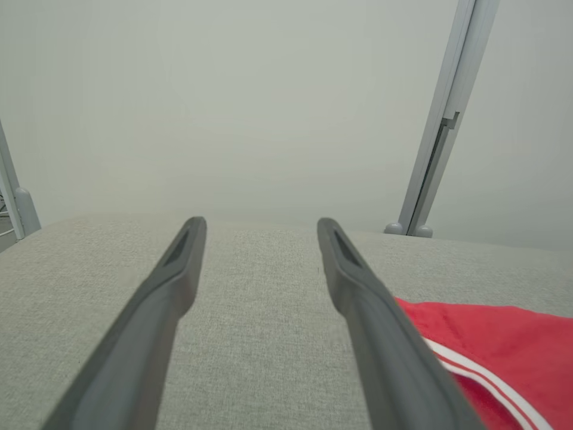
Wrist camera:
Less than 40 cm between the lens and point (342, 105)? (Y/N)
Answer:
N
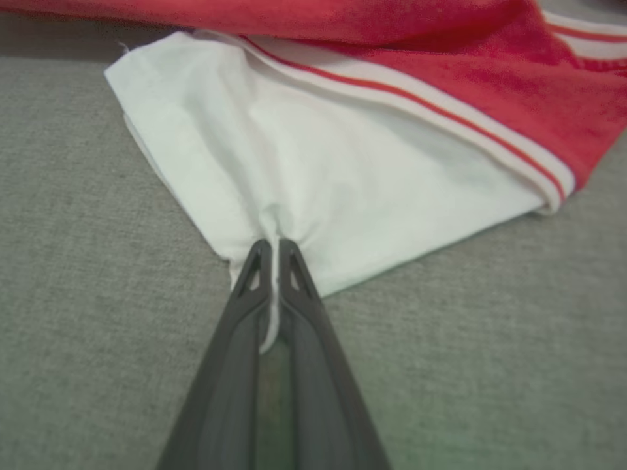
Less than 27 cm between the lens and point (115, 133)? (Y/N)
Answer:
Y
